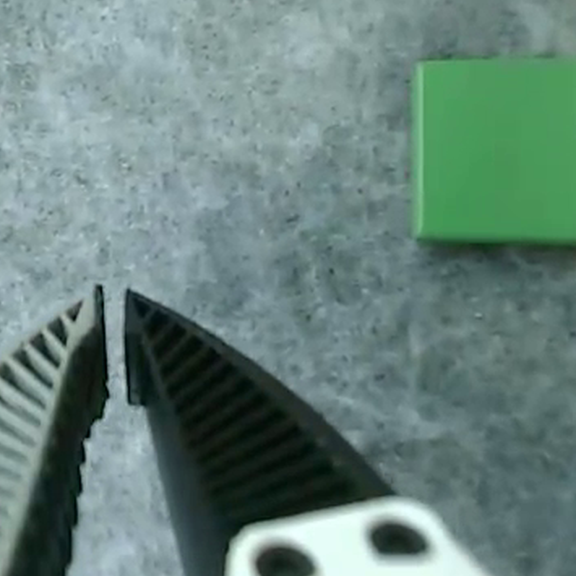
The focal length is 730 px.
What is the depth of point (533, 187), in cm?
13.0
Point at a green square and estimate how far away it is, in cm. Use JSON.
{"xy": [511, 150], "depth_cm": 13.2}
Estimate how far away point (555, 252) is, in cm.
13.5
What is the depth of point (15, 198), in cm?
15.7
